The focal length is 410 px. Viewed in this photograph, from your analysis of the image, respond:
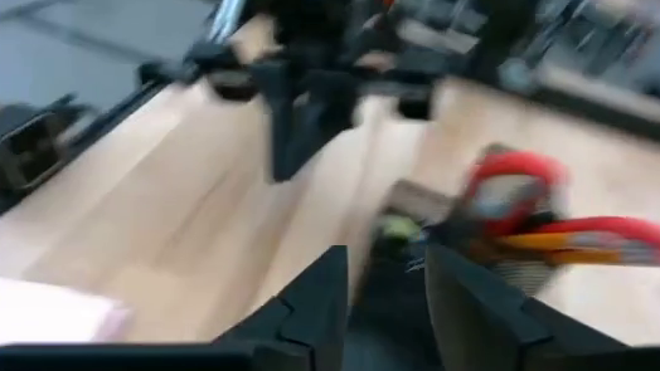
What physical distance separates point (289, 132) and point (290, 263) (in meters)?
0.10

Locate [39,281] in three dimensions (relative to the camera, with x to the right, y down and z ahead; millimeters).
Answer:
(-174, 58, 250)

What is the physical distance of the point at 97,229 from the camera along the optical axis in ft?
0.93

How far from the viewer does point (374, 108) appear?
1.604 feet

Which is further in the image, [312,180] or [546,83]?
[546,83]

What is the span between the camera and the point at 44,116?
29.4 cm

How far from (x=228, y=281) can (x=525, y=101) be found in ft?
1.72

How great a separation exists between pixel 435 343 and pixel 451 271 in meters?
0.21

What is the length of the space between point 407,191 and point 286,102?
0.554 feet

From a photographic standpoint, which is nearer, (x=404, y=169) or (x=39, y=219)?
(x=39, y=219)

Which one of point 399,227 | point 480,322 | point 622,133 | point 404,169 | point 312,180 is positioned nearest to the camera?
point 480,322

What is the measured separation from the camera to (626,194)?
476 millimetres

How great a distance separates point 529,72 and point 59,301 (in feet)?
2.09

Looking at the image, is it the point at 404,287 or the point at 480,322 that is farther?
the point at 404,287

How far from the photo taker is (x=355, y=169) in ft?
1.31

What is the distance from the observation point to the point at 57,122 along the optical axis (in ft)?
1.01

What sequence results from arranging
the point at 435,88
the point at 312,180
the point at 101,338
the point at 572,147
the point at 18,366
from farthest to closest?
the point at 572,147
the point at 312,180
the point at 435,88
the point at 101,338
the point at 18,366

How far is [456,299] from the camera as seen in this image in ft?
0.26

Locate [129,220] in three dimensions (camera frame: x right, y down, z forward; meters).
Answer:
(-0.143, 0.025, 0.295)

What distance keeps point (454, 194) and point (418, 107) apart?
5.85 inches

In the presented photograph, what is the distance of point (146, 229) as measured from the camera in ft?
0.96

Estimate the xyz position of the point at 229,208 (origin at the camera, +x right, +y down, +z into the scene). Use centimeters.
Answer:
(-7.8, 1.8, 32.5)

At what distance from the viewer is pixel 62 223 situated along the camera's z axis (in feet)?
0.93
